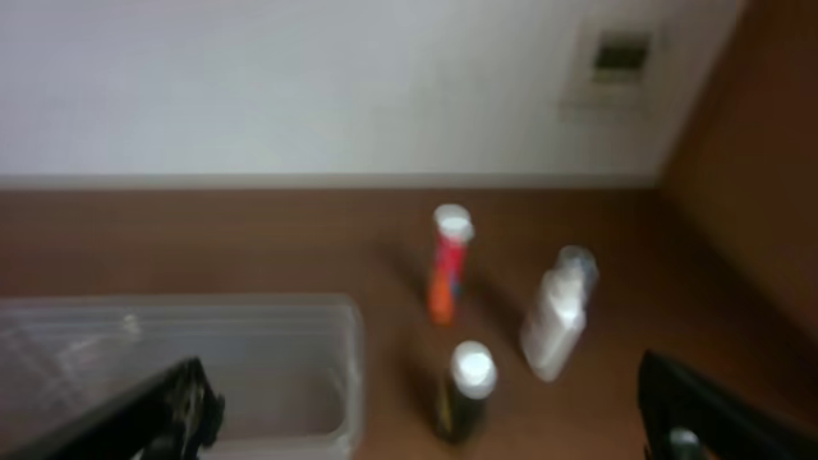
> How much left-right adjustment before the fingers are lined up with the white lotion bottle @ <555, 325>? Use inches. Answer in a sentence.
The horizontal offset in the image from the tool tip to the white lotion bottle @ <555, 325> is 5.5 inches right.
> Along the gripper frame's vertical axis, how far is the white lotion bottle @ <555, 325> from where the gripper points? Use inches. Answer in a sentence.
For the arm to point straight at the white lotion bottle @ <555, 325>, its up/down shift in gripper coordinates is 6.9 inches down.
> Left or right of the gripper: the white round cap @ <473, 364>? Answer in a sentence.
From the hand's current position, the white round cap @ <473, 364> is to the right.
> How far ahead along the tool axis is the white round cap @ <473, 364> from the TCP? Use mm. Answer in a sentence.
The axial distance from the jaws to the white round cap @ <473, 364> is 176 millimetres.
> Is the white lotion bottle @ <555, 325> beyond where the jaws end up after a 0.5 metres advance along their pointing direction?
No.
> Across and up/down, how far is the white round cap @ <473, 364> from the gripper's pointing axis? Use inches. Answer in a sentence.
To line the gripper up with the white round cap @ <473, 364> in its own frame, it should move 2.0 inches right and 6.2 inches down.
